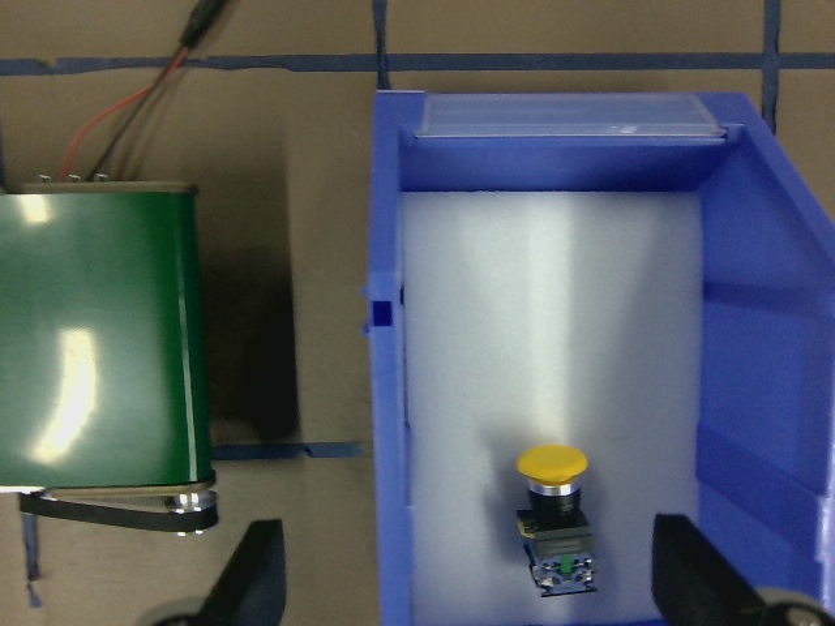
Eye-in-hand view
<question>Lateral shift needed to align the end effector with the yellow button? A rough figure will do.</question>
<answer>right: 6 cm</answer>
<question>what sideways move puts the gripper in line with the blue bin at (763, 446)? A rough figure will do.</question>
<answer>right: 16 cm</answer>
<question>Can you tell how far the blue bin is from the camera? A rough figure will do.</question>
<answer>30 cm</answer>
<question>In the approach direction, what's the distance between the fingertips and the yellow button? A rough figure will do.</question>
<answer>17 cm</answer>
